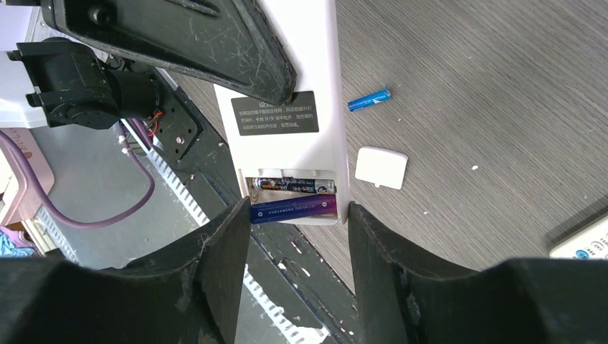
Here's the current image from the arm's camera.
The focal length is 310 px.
**Question:** Measure the gap from the fingertips to the white remote @ <586, 245>. Round it.
**Answer:** roughly 9 inches

**Question:** Give me the fingertip distance to the blue battery @ <376, 98>. Round it.
**Answer:** roughly 7 inches

**Question:** how far away is the dark battery @ <322, 186> from the camera in this shot
Round it.
**Answer:** roughly 6 inches

**Question:** Does the dark battery @ <322, 186> lie left or right of the jaws?
**Answer:** right

